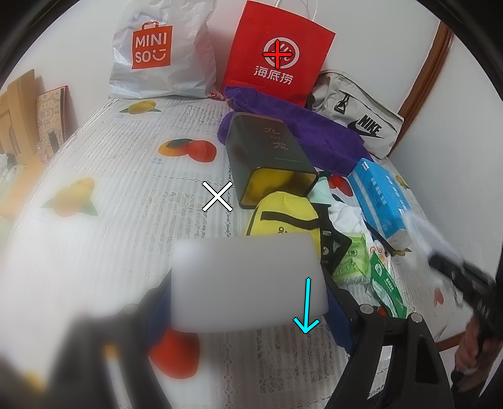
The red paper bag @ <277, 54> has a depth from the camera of 325 mm.
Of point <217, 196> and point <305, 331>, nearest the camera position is point <305, 331>.
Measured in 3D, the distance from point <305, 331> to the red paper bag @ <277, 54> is 519 mm.
